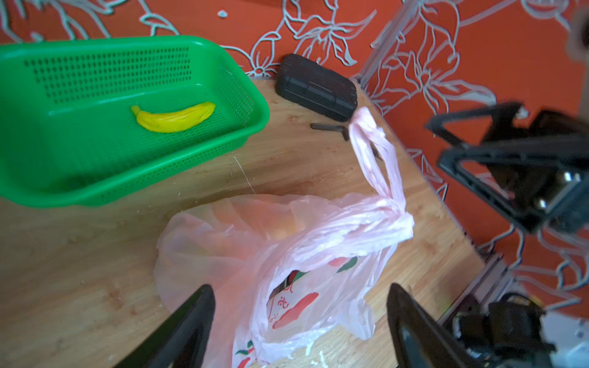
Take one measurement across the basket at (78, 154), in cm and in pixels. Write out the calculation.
Actual size ≈ 26.5 cm
Edge pixels: (128, 38), (136, 190)
Size in pixels = √((136 − 128)² + (190 − 38)²) = 152 px
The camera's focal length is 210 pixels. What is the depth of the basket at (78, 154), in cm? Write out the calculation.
Depth = focal length × actual size ÷ size in pixels = 210 × 26.5 ÷ 152 = 36.6 cm
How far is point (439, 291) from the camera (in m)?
0.47
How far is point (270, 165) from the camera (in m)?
0.48
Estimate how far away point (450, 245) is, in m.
0.56
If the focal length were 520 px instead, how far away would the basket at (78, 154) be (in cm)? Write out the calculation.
Depth = focal length × actual size ÷ size in pixels = 520 × 26.5 ÷ 152 = 90.7 cm
